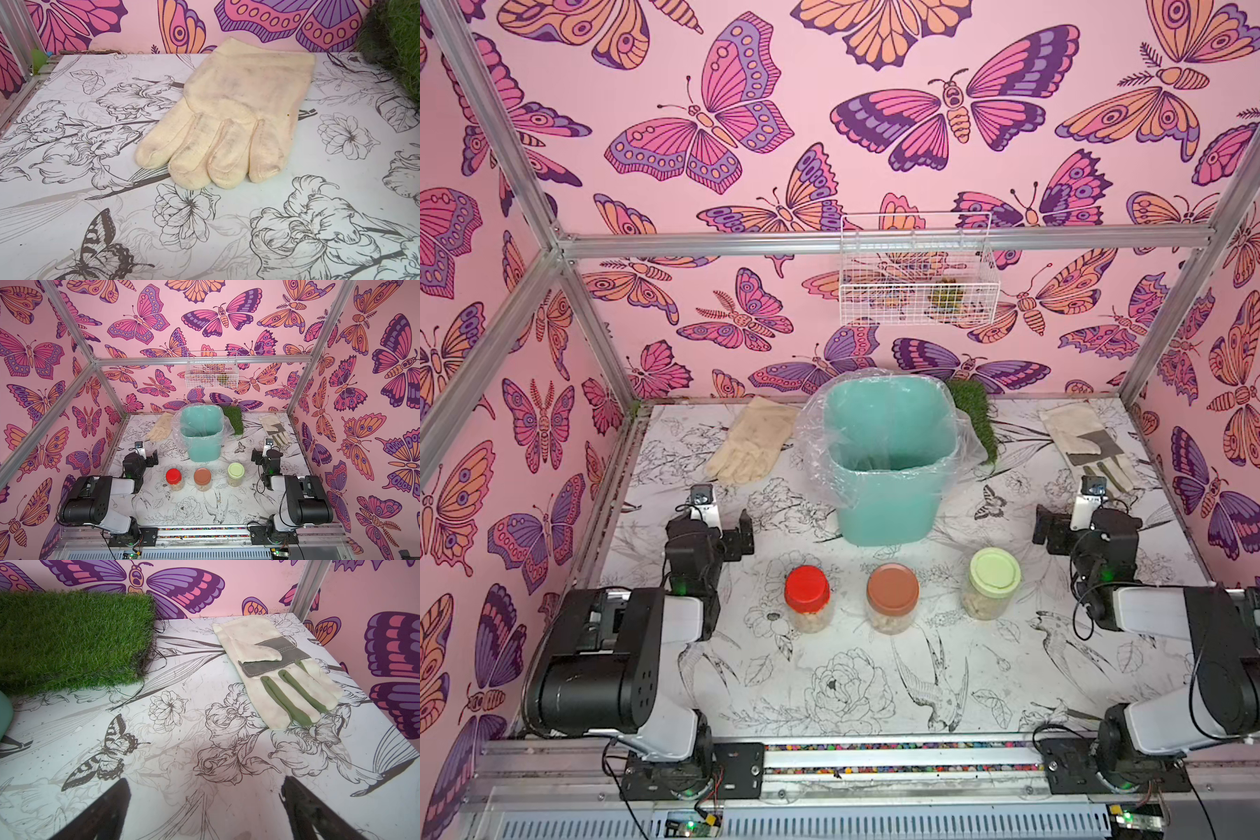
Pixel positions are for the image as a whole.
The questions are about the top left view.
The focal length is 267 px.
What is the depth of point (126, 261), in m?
0.193
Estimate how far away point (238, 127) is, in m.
0.267
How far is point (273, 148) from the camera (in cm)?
24.1
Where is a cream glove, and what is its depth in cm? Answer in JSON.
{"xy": [224, 116], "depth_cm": 28.1}
